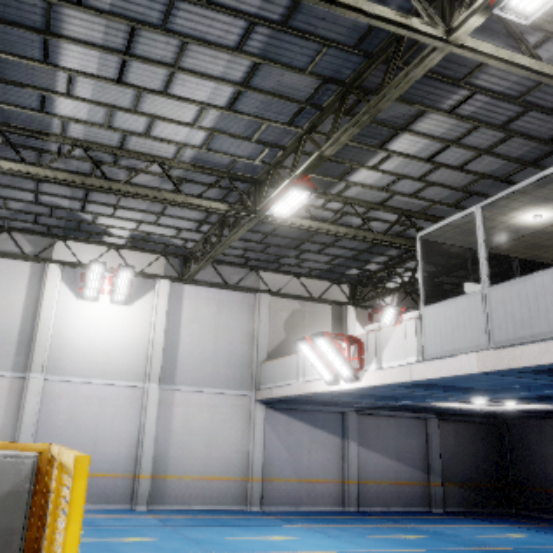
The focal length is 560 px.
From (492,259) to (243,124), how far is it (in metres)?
9.70

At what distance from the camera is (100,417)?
1918 cm

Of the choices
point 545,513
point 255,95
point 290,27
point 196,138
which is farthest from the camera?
point 545,513

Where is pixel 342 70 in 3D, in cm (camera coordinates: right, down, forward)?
(126, -400, 1067)

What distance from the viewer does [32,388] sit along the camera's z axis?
18.3 m

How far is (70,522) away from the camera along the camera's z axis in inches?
81.9

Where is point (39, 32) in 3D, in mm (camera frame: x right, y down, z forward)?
(-4284, -4414, 9613)

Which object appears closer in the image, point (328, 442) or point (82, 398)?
point (82, 398)

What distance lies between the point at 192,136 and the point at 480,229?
680 centimetres

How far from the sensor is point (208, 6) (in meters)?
8.97

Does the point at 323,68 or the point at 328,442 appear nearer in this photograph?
the point at 323,68

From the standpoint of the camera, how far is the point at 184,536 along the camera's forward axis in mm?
14337

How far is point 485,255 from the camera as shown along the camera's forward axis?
1136 cm

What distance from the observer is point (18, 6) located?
910 cm

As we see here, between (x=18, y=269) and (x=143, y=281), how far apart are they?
4434 millimetres

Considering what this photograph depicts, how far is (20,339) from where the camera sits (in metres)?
18.7

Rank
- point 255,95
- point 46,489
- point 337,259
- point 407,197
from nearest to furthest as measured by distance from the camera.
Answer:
point 46,489, point 255,95, point 407,197, point 337,259

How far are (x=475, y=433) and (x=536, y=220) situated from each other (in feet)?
51.5

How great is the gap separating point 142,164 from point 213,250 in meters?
4.38

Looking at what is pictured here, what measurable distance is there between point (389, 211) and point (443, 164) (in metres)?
2.91

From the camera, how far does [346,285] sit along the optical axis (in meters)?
24.7

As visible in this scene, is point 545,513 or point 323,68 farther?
point 545,513

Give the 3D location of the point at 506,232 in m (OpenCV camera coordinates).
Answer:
(5.23, -1.04, 13.04)
